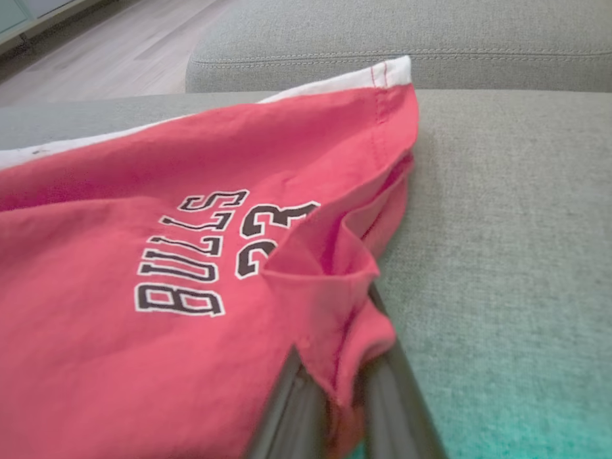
[request] Looking at this photo, what's the depth of the spot at [265, 58]?
[reply] roughly 39.6 cm
[request] is the camera less than 30 cm away from the spot at [204, 121]
Reply YES or NO.
[reply] YES
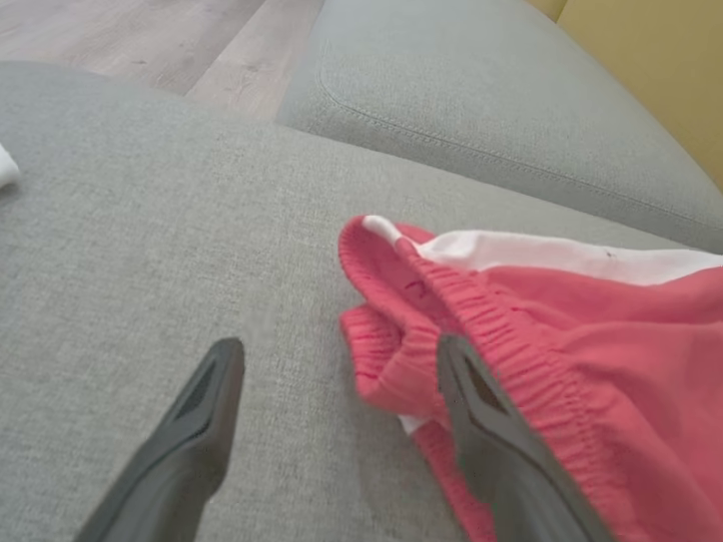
[request] Looking at this photo, what's the depth of the spot at [172, 44]?
[reply] roughly 135.5 cm
[request] is the camera less than 38 cm away from the spot at [215, 198]
Reply YES or NO.
[reply] YES
